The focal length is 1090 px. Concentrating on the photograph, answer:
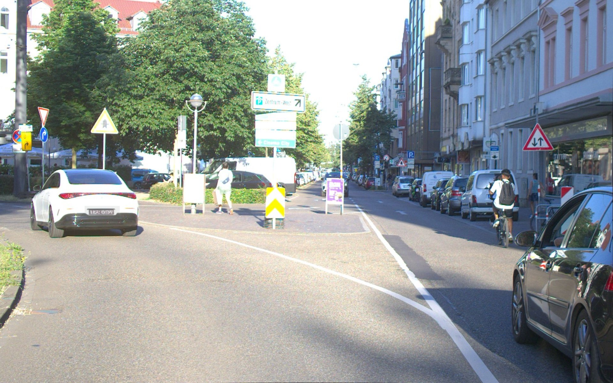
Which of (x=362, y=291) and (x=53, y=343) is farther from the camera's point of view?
(x=362, y=291)

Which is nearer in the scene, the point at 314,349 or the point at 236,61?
the point at 314,349

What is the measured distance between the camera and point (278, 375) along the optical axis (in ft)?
27.1

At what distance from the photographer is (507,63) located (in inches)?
2423

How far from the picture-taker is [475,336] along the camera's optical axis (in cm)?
1046

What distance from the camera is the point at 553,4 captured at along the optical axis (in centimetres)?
4817

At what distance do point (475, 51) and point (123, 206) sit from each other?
5426 centimetres

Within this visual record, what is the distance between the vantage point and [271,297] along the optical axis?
13.3 meters

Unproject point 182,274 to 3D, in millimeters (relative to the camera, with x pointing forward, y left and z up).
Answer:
(16015, 1782, -1272)

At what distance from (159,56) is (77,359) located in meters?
41.9

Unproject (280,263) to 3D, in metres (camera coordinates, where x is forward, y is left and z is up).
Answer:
(18.11, 0.40, -1.24)

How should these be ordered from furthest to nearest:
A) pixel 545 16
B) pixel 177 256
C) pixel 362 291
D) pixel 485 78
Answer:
1. pixel 485 78
2. pixel 545 16
3. pixel 177 256
4. pixel 362 291

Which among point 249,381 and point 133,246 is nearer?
point 249,381

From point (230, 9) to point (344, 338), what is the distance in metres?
50.7

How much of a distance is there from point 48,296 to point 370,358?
5588 mm

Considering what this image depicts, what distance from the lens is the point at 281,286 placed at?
14597mm

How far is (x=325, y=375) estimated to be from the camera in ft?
27.4

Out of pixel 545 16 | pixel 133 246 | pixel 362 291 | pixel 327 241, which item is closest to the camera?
pixel 362 291

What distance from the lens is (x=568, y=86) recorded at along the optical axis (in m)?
44.6

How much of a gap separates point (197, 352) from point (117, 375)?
1.19 meters

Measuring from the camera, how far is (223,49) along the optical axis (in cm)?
5121

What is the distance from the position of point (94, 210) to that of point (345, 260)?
19.3 ft

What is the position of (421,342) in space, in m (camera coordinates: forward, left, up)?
(9.94, -1.06, -1.40)
